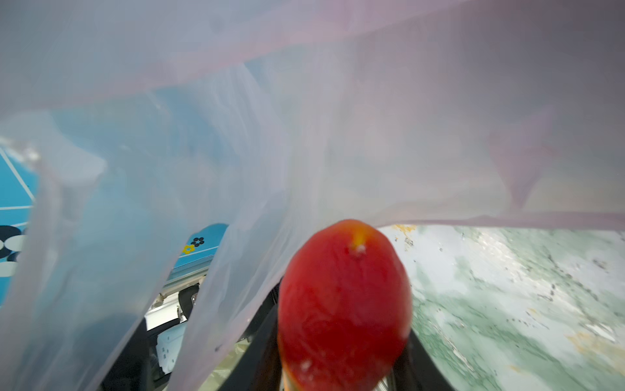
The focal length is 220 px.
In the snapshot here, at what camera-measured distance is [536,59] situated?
122 mm

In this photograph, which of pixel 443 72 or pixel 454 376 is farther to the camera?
pixel 454 376

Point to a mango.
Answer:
[345,305]

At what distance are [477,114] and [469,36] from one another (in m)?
0.048

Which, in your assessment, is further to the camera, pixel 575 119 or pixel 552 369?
pixel 552 369

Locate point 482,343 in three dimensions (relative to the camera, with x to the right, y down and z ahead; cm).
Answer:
(12.4, 11.7, 17.7)

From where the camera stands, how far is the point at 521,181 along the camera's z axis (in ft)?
0.451

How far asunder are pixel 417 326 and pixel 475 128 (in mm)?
189

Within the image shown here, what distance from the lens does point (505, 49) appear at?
0.430 ft

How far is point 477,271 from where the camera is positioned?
0.169 m

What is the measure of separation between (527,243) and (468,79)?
4.27 inches

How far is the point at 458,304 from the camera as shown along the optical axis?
187mm

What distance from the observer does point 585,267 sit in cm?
12.3

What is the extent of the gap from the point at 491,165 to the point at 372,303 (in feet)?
0.450

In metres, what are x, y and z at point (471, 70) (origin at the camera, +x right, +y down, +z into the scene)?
(0.095, -0.076, 0.147)

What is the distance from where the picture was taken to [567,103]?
115mm

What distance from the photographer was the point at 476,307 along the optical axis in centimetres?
17.6

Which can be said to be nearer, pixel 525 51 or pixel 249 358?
pixel 249 358
